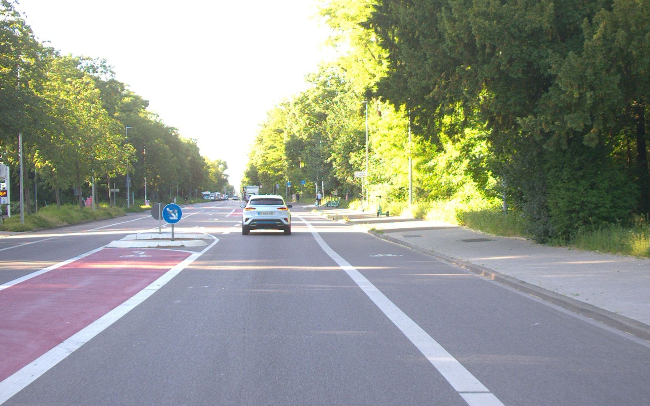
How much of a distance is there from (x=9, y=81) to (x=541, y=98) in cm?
2114

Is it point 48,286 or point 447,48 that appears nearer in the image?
point 48,286

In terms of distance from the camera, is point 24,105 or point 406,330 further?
point 24,105

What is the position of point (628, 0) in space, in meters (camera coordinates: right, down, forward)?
(6.01, -3.88, 22.84)

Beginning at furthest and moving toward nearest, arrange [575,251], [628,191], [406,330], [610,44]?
[628,191] → [575,251] → [610,44] → [406,330]

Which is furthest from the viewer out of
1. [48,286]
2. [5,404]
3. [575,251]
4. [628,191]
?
[628,191]

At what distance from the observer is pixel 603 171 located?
2734 centimetres

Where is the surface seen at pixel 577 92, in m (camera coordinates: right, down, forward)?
(5.19, -2.15, 23.62)

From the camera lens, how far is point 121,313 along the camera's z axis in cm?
1452

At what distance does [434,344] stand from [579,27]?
1526 centimetres

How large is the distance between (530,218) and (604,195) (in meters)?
7.76

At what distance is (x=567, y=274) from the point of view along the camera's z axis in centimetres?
1935

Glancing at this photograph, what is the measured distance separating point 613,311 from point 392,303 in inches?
124

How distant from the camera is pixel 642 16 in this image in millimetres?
22941

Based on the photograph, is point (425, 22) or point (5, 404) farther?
point (425, 22)

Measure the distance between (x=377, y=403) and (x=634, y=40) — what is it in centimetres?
1648

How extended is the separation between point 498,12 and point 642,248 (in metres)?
5.69

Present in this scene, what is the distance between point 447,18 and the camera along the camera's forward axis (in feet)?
84.9

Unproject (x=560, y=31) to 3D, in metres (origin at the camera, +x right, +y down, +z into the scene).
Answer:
(5.10, -3.56, 24.88)

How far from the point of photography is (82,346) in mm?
11462

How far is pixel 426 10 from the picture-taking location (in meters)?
26.1

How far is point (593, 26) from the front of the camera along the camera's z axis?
23.6m

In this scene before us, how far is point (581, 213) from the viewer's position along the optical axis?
2704 cm
